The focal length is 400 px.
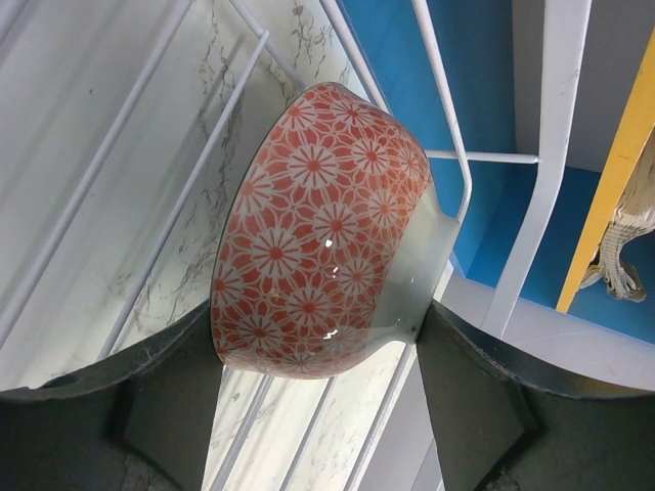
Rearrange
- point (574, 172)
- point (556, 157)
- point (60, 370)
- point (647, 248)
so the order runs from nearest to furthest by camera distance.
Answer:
1. point (60, 370)
2. point (556, 157)
3. point (647, 248)
4. point (574, 172)

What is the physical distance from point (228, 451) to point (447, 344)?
19.2 centimetres

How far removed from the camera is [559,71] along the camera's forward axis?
118mm

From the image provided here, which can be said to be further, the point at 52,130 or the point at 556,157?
the point at 556,157

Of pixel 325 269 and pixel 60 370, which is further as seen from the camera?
pixel 60 370

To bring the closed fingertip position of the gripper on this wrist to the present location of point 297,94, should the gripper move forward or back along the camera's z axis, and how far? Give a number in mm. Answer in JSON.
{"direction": "forward", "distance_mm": 44}

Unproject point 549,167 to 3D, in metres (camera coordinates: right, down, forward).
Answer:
(0.095, -0.034, 0.170)

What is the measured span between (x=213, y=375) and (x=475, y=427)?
73 mm

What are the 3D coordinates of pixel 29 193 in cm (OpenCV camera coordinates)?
(-8.7, -1.5, 11.6)

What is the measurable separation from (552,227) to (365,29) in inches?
17.26

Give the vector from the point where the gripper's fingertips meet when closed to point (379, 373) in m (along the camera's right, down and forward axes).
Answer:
(0.059, 0.115, 0.276)

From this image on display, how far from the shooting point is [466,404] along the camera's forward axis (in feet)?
0.284

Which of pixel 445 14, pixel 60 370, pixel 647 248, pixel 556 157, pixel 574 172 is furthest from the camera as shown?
pixel 574 172

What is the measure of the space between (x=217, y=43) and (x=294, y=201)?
0.089m

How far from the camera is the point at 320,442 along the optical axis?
356 millimetres

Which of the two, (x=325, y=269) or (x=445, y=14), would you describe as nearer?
(x=325, y=269)

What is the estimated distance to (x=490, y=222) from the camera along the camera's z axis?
0.573m

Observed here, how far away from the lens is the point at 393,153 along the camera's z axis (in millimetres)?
112

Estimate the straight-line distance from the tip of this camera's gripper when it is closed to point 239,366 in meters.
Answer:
0.040

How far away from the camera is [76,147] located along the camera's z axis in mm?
122

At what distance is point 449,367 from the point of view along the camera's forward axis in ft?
0.321

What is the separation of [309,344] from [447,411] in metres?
0.039

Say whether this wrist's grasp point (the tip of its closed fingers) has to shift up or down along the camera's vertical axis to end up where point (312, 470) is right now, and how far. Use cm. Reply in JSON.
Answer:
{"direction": "down", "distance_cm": 18.3}

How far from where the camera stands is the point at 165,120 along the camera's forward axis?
143 mm

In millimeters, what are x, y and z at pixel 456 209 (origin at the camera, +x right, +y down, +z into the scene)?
(140, -40, 428)

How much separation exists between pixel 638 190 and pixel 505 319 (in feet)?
0.582

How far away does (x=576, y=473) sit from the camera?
54 mm
